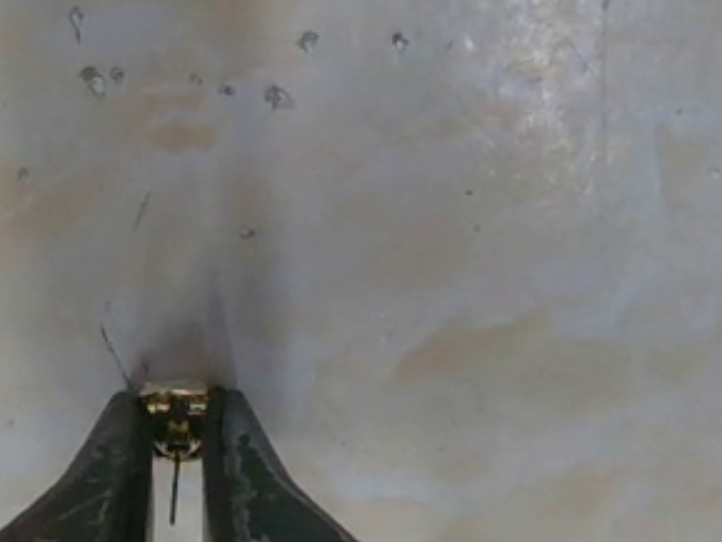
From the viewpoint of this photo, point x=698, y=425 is 158 mm away.
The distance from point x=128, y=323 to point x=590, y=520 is 75 mm.
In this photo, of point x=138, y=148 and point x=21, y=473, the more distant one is point x=21, y=473.
